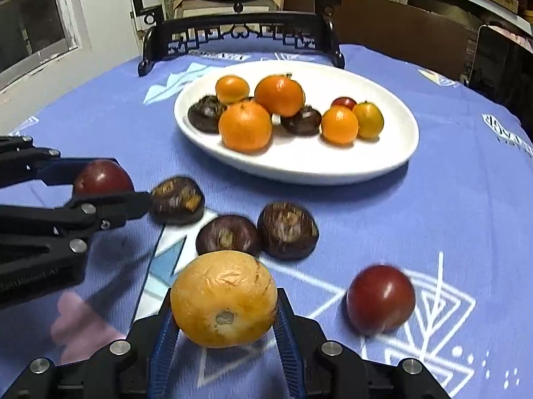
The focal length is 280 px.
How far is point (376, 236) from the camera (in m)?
0.182
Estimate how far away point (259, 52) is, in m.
0.486
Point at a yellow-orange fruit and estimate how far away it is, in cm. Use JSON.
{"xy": [224, 298], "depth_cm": 9.5}
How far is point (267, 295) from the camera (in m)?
0.100
